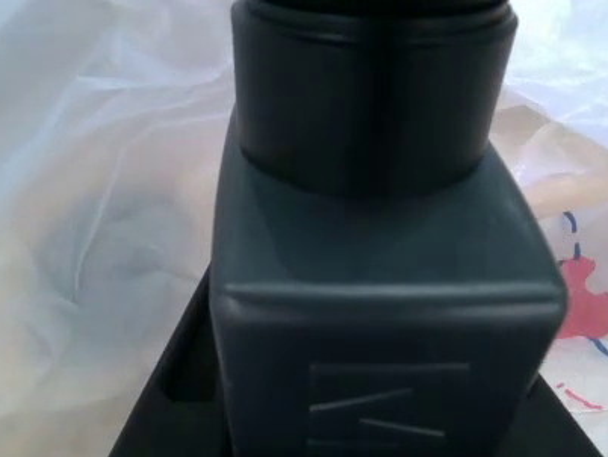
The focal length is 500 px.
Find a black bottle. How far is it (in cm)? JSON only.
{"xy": [389, 288], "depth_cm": 5.0}
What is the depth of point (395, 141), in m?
0.055
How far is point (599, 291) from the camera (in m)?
0.179
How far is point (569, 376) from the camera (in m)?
0.163
